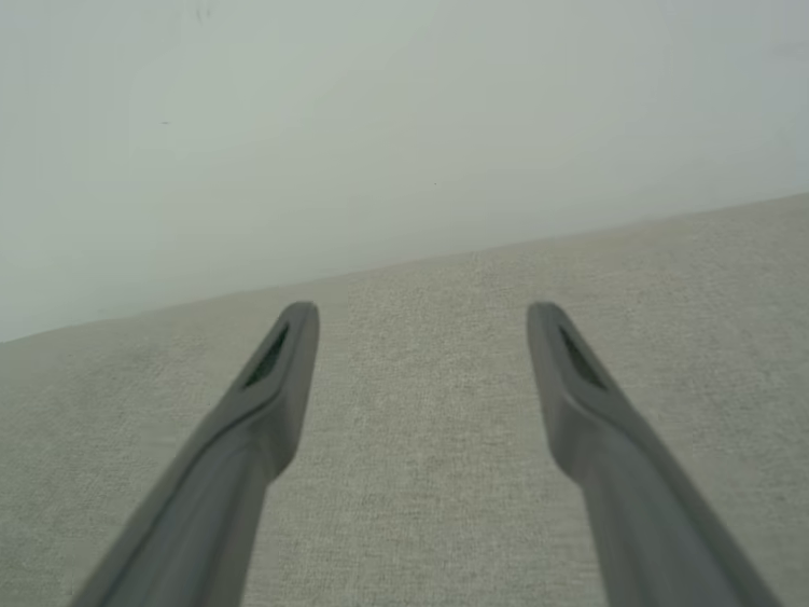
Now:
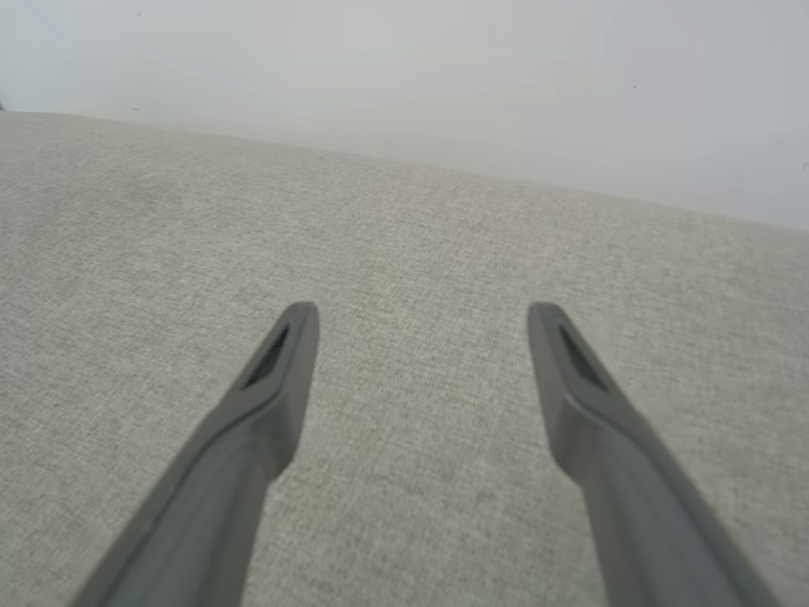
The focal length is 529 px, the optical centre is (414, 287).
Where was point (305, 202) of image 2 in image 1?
[243, 326]
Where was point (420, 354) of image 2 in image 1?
[322, 376]
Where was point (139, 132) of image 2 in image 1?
[117, 322]
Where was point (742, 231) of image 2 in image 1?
[494, 254]
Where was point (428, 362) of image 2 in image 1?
[326, 378]
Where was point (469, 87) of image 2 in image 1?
[333, 217]
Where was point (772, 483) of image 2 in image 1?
[485, 367]
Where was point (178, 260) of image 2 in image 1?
[179, 382]
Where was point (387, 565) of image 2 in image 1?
[320, 459]
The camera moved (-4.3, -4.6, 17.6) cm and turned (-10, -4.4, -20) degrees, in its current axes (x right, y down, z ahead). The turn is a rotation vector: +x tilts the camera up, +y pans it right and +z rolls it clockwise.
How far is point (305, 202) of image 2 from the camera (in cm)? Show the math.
Match in image 1: (243, 326)
Lens distortion: small
With the camera's turn undone = (243, 326) rotated by (10, 4.4, 20) degrees = (297, 182)
Parallax in y = 182 − 202 = -20 px
Pixels from centre = 182 − 287 = -105 px
Depth = (focal length × move down − pixels from centre × move ahead) ÷ parallax = (529 × (-4.6) − (-105) × 17.6) ÷ (-20) = (-2433.4 − (-1848)) ÷ (-20) = -585.4 ÷ (-20) = 29.3 cm
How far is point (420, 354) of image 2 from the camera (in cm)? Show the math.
Match in image 1: (322, 376)
Lens distortion: small
With the camera's turn undone = (322, 376) rotated by (10, 4.4, 20) degrees = (355, 255)
Parallax in y = 255 − 354 = -99 px
Pixels from centre = 255 − 287 = -32 px
Depth = (focal length × move down − pixels from centre × move ahead) ÷ parallax = (529 × (-4.6) − (-32) × 17.6) ÷ (-99) = (-2433.4 − (-563.2)) ÷ (-99) = -1870.2 ÷ (-99) = 18.9 cm
